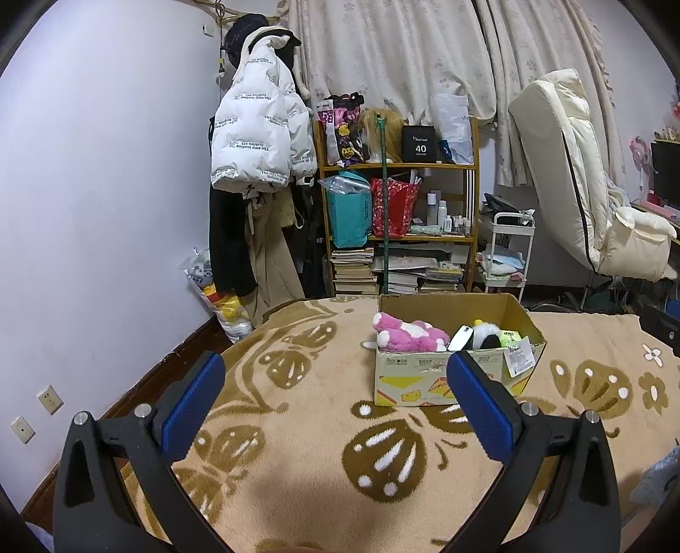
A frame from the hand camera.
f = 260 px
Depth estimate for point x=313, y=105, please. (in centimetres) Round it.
111 cm.

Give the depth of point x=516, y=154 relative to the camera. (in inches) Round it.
37 in.

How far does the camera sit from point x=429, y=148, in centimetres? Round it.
96 cm.

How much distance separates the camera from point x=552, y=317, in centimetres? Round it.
49 cm.

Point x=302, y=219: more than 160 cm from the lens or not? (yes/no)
No.

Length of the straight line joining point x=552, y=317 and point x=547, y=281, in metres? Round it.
1.09 m.

